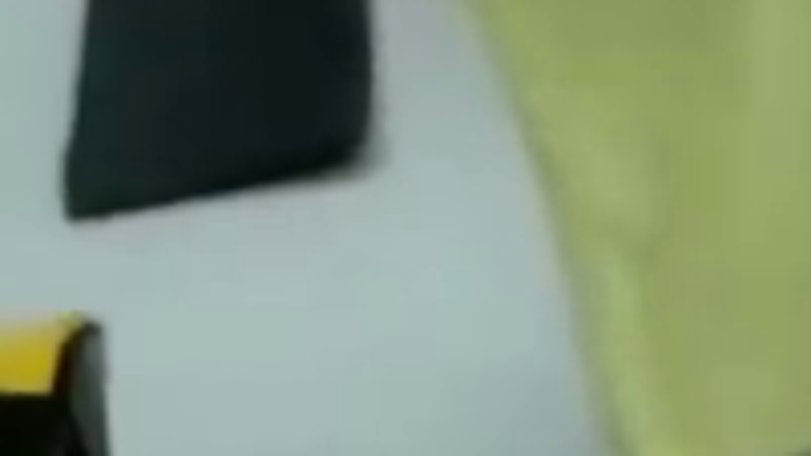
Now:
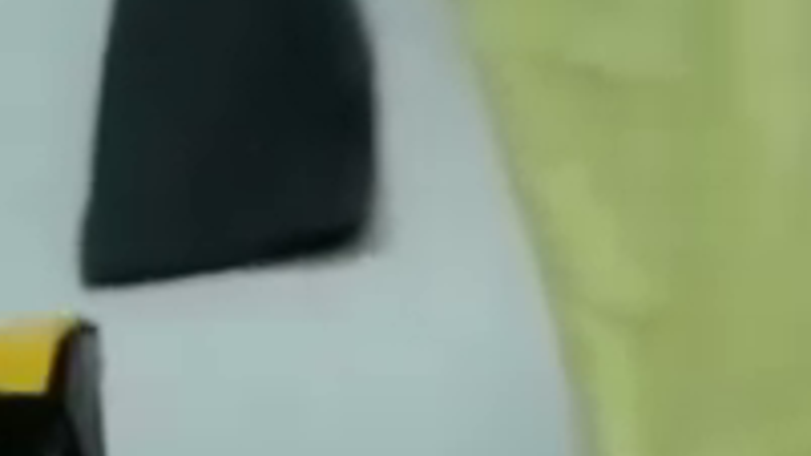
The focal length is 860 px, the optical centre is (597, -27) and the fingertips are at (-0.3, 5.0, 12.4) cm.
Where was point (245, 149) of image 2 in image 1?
[234, 76]
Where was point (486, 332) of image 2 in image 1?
[488, 255]
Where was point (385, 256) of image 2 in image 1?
[383, 177]
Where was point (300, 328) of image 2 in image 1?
[298, 252]
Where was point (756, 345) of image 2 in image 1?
[762, 267]
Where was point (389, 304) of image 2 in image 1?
[388, 227]
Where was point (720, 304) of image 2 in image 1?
[724, 226]
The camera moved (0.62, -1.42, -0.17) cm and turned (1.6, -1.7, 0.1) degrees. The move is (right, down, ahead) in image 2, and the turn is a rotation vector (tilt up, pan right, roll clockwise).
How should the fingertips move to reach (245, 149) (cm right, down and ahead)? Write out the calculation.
Same point in image 1: (234, 76)
Lens distortion: too large to triangulate
Depth by eye: about 21.4 cm
Right of the camera: about -9.5 cm
Down from the camera: about 4.7 cm
Offset = (right, down, depth) - fingertips = (-9.5, 4.7, 21.4) - (-0.3, 5.0, 12.4) = (-9.2, -0.3, 9.0) cm
Would closing now pinch that exact spot? no
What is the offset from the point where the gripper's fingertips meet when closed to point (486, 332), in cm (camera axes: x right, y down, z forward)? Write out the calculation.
Same point in image 1: (488, 255)
Lens distortion: too large to triangulate
Depth by eye: about 18.4 cm
Right of the camera: about -2.6 cm
Down from the camera: about 8.2 cm
Offset = (right, down, depth) - fingertips = (-2.6, 8.2, 18.4) - (-0.3, 5.0, 12.4) = (-2.3, 3.2, 6.0) cm
Would closing now pinch that exact spot? no
